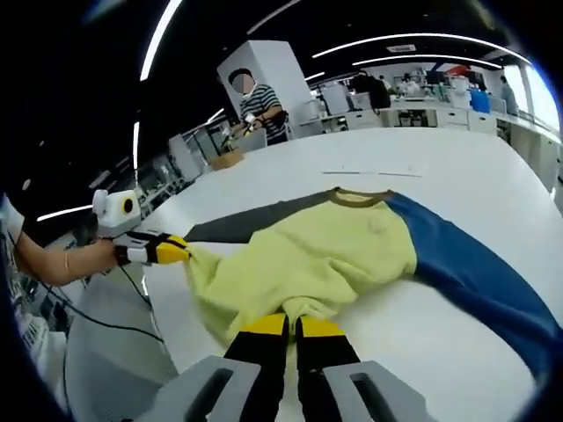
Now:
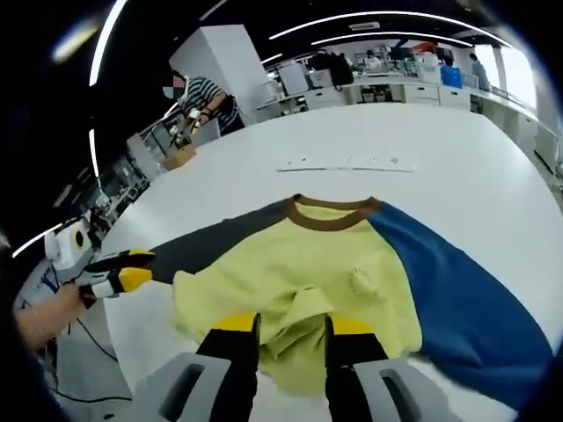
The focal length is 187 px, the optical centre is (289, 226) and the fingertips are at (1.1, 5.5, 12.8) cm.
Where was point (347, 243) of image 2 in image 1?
[369, 215]
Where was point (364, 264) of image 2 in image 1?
[380, 226]
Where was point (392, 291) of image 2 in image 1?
[398, 239]
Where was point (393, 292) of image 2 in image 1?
[399, 240]
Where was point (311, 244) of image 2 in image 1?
[344, 215]
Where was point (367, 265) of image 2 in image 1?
[381, 227]
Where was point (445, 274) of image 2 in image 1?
[438, 235]
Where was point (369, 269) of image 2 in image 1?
[382, 229]
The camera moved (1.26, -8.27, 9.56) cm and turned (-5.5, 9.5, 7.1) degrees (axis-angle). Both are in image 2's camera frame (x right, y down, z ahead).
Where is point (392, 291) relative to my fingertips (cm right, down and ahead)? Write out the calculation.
Match in image 1: (398, 239)
Lens distortion: too large to triangulate
Depth by eye ≈ 14.6 cm
Right of the camera ≈ 9.6 cm
Down from the camera ≈ 6.0 cm
From the fingertips = (right, down, depth) − fingertips = (9.6, 6.0, 14.6) − (1.1, 5.5, 12.8) = (8.5, 0.5, 1.8) cm
Between the fingers? no
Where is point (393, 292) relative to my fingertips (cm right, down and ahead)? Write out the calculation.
Match in image 1: (399, 240)
Lens distortion: too large to triangulate
Depth by eye ≈ 14.5 cm
Right of the camera ≈ 9.6 cm
Down from the camera ≈ 6.1 cm
From the fingertips = (right, down, depth) − fingertips = (9.6, 6.1, 14.5) − (1.1, 5.5, 12.8) = (8.5, 0.6, 1.7) cm
Between the fingers? no
